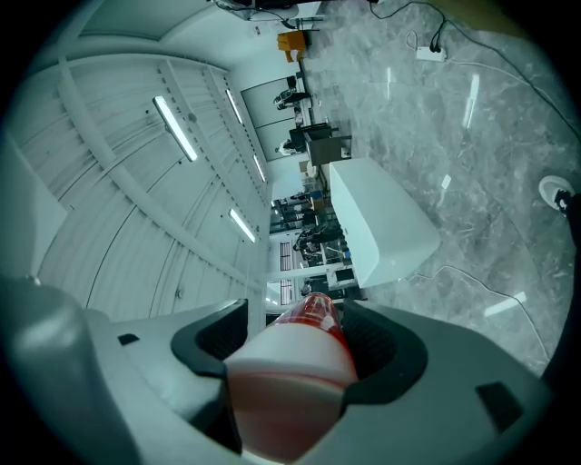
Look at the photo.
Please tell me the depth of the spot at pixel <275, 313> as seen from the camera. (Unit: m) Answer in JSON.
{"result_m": 3.80}
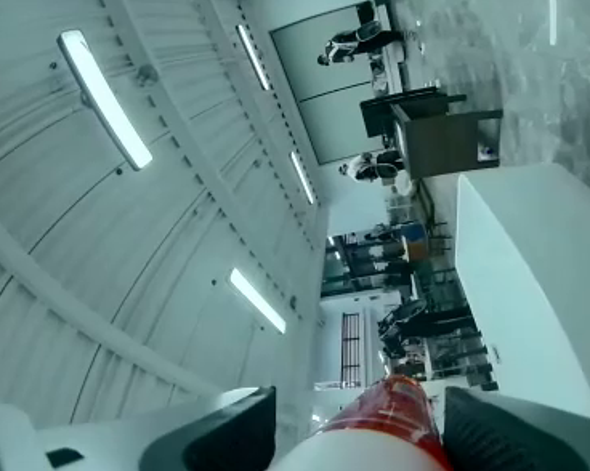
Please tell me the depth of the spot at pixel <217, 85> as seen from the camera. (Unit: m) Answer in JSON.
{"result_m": 3.39}
